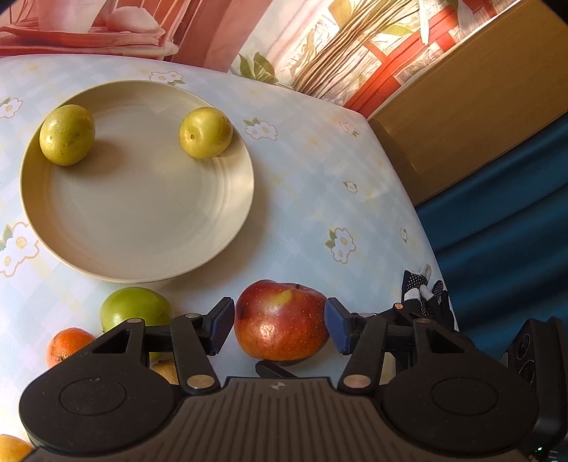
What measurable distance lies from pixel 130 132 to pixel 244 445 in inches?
9.62

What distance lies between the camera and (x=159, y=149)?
8.26 inches

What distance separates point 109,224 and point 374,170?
384 millimetres

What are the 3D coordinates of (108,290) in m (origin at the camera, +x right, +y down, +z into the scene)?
(-0.117, 0.034, 0.153)

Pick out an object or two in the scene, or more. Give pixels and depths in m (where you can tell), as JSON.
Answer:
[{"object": "cream plate", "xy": [141, 220], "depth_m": 0.180}, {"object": "dotted glove", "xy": [422, 295]}, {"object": "red apple", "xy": [280, 320], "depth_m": 0.145}]

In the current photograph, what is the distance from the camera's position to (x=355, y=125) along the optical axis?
0.45 m

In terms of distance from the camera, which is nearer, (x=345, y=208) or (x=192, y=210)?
(x=192, y=210)

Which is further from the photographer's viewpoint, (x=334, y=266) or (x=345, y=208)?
(x=345, y=208)

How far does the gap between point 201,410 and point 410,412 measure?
4.7cm

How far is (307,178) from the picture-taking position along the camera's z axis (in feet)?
1.00

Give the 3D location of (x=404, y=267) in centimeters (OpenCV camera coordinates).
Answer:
(17.4, 3.8, 34.0)

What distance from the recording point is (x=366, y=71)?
0.47 meters

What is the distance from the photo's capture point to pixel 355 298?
0.881ft

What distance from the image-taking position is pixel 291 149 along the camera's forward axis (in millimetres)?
313

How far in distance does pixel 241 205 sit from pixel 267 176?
0.238ft

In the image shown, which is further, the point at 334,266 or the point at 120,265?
the point at 334,266

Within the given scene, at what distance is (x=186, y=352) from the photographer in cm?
7.4

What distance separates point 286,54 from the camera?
1.390ft
